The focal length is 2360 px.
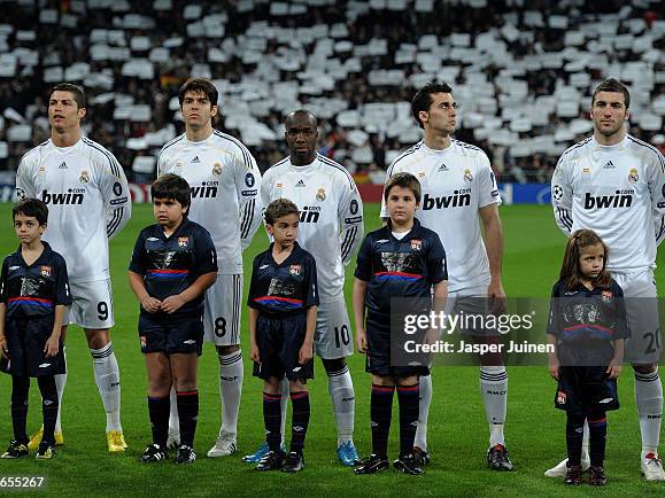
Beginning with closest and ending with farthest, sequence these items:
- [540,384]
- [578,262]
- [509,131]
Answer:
[578,262] → [540,384] → [509,131]

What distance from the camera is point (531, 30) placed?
78.9 meters

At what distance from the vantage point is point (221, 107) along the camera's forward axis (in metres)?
70.4

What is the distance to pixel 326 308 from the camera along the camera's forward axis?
15.2 metres

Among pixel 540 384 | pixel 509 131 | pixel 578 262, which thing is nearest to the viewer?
pixel 578 262

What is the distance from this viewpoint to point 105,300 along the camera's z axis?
15934 millimetres

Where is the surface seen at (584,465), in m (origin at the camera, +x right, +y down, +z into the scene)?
(1.57, 1.35, 14.74)

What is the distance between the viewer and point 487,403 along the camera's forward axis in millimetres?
15205

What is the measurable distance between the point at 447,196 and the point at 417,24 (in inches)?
2558

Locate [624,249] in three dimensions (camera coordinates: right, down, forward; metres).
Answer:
(1.81, 0.00, 14.64)

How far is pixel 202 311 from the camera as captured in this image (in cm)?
1505

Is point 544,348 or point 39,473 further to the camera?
point 544,348

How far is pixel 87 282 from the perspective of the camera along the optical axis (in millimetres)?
15903

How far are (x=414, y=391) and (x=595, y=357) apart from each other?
115 cm

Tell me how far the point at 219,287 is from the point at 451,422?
247cm

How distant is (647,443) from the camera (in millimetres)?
14450

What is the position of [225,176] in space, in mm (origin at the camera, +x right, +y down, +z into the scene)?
(-722, -493, 15967)

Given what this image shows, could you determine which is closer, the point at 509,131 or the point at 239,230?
the point at 239,230

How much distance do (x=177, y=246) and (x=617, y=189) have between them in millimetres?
2773

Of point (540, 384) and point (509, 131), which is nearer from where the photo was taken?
point (540, 384)

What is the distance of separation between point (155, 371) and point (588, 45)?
208ft

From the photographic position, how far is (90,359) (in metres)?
22.3

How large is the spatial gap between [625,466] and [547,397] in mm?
4511
